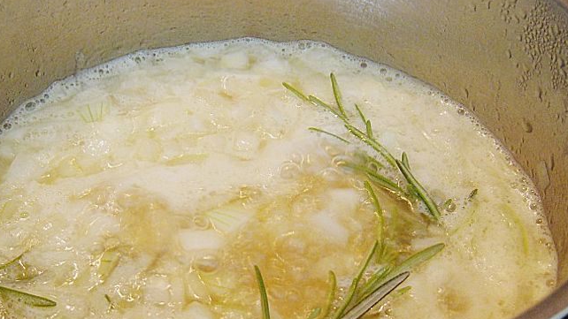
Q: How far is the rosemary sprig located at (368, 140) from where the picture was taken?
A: The rosemary sprig located at (368, 140) sits 337 mm from the camera.
